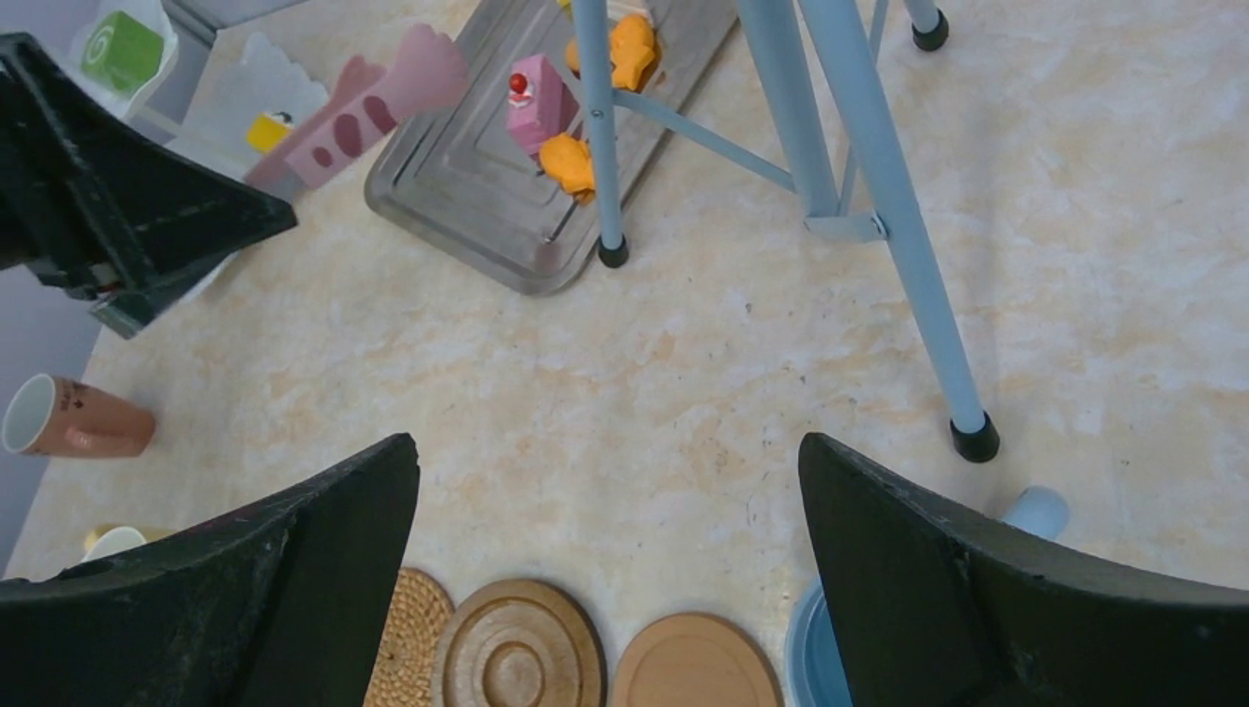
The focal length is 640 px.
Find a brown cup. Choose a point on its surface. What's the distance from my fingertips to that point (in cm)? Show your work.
Where the fingertips would meet: at (608, 445), depth ≈ 14.9 cm
Brown cup: at (67, 420), depth ≈ 52.6 cm
Ahead = object depth − fingertip depth = 52.6 − 14.9 = 37.7 cm
Right of the fingertips ≈ -46.3 cm
Down from the fingertips ≈ 3.2 cm
Straight-line distance = √(ahead² + right² + down²) = √(37.7² + (-46.3)² + 3.2²) = 59.8 cm
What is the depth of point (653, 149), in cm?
44.2
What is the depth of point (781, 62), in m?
0.243
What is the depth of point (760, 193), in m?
0.406
